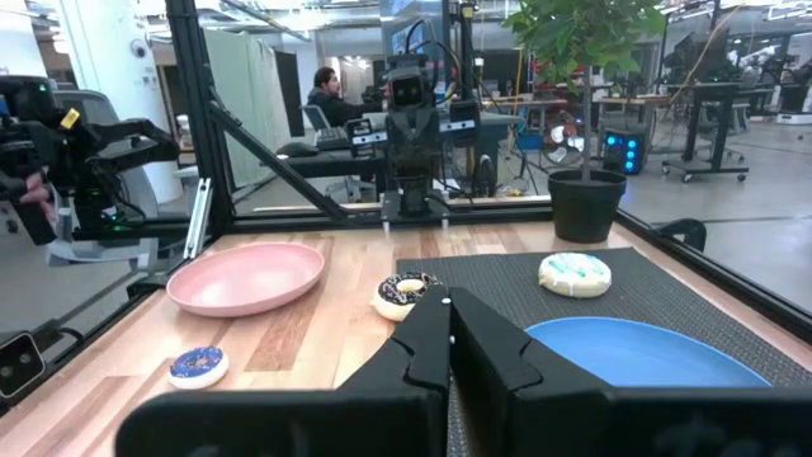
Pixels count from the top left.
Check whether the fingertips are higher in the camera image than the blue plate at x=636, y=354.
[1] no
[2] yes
[2] yes

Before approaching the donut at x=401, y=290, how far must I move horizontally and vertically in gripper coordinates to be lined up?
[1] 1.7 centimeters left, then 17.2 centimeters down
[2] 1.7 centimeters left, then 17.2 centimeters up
[1] 1.7 centimeters left, then 17.2 centimeters down

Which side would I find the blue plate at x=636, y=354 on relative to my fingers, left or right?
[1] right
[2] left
[1] right

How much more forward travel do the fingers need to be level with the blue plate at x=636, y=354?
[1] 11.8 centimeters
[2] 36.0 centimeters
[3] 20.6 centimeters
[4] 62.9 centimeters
[3] 20.6 centimeters

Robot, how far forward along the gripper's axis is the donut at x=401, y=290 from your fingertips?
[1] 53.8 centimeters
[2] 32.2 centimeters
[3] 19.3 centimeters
[2] 32.2 centimeters

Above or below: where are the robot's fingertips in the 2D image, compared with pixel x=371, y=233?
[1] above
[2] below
[2] below

